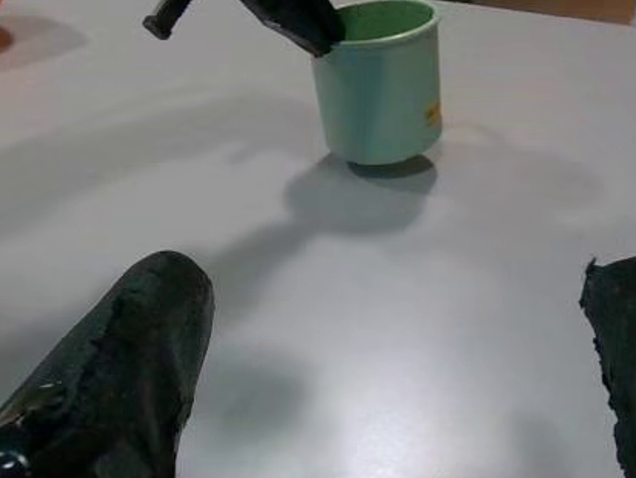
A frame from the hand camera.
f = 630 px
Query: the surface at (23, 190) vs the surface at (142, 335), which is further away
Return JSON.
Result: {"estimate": "surface at (23, 190)"}
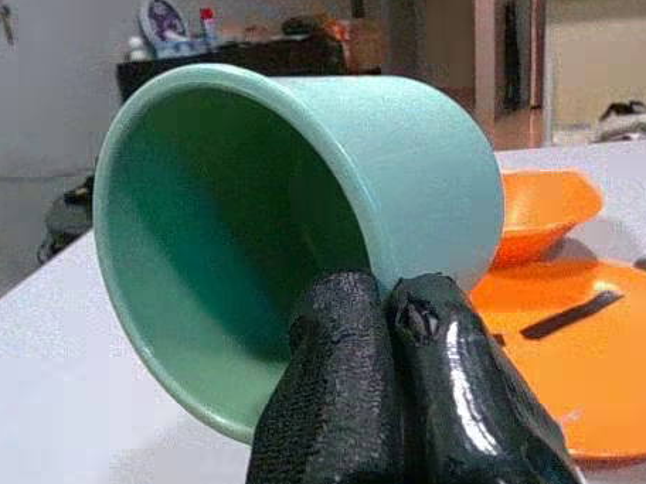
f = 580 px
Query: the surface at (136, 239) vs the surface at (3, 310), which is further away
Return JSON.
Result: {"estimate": "surface at (3, 310)"}
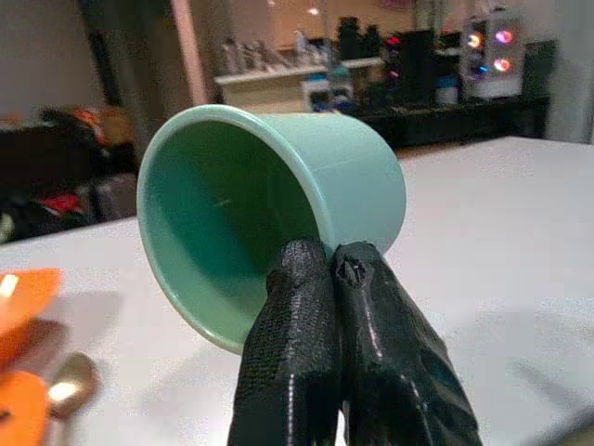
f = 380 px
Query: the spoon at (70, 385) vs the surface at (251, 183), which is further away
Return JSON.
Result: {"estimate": "spoon at (70, 385)"}
